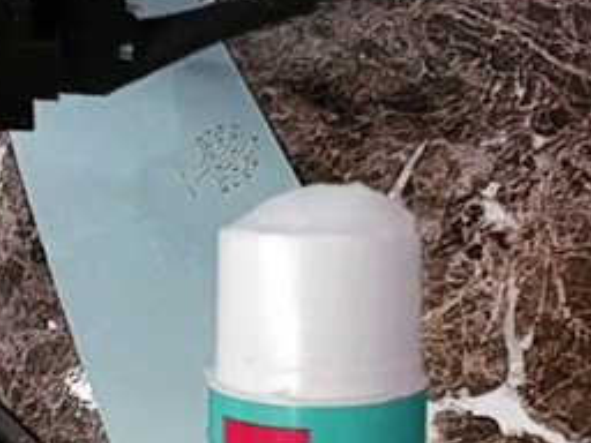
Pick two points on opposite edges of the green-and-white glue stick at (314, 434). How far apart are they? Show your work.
Real size ≈ 2.2 cm
Edge pixels: (208, 434), (425, 434)
Apparent size = 425 − 208 = 217 px
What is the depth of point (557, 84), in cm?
28.0
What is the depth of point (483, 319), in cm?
25.5
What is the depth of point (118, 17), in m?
0.224
